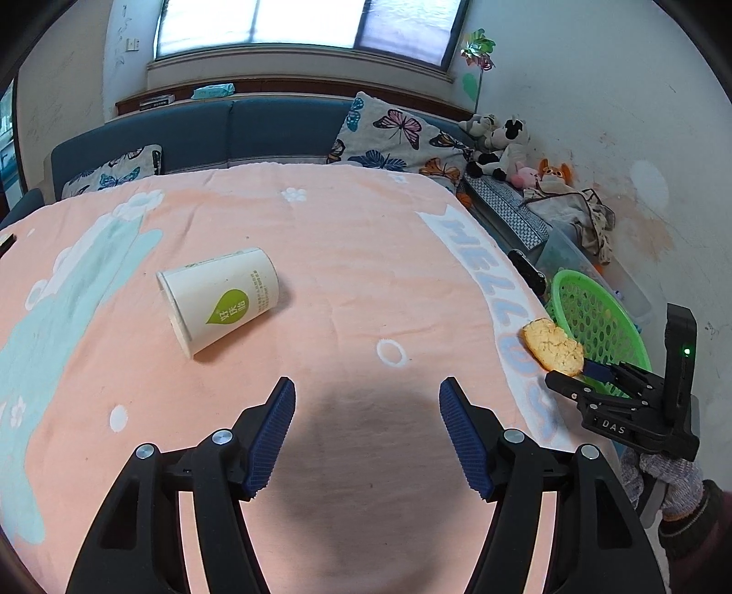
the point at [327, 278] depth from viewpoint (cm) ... 27.0
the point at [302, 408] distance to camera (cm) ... 18.2
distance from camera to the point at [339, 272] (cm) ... 28.0
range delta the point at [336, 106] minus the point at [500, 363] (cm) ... 68.2
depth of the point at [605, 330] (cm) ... 39.3
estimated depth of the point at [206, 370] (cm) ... 18.2
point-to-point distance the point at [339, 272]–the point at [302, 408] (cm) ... 14.5
